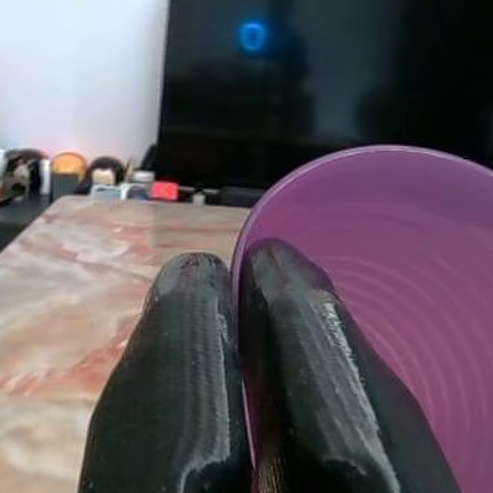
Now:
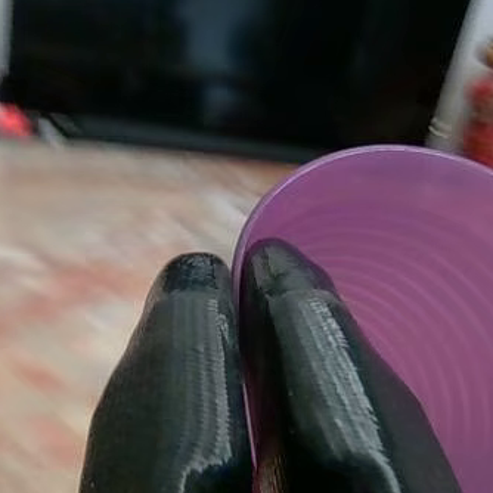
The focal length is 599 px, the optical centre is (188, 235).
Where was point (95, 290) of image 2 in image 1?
hidden
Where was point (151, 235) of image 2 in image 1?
hidden
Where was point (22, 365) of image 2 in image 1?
hidden
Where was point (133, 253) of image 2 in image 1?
hidden
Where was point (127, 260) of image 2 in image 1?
hidden
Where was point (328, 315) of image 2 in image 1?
on the gripper
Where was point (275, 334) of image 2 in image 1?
on the gripper
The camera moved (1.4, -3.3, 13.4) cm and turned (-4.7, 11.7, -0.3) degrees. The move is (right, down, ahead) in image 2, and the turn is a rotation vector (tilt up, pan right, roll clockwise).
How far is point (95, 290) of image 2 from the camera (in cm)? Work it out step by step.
In image 1: hidden, so can't triangulate
Depth ≈ 48.1 cm
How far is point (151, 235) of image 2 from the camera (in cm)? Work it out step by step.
In image 1: hidden, so can't triangulate
Depth ≈ 62.3 cm
